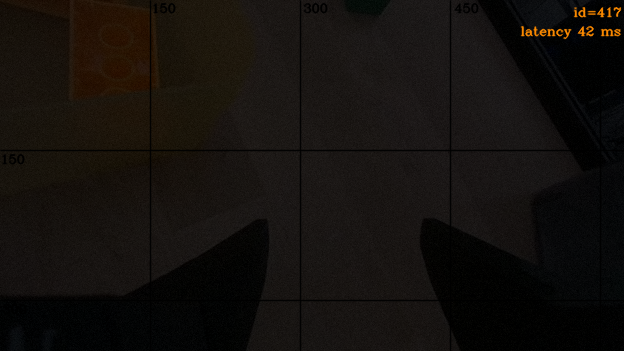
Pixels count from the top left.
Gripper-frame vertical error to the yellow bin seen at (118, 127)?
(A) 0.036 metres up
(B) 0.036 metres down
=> A
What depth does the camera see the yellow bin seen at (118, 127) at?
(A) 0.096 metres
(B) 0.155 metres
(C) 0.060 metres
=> A
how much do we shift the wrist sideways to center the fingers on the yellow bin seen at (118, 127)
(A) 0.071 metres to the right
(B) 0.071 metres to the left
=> B
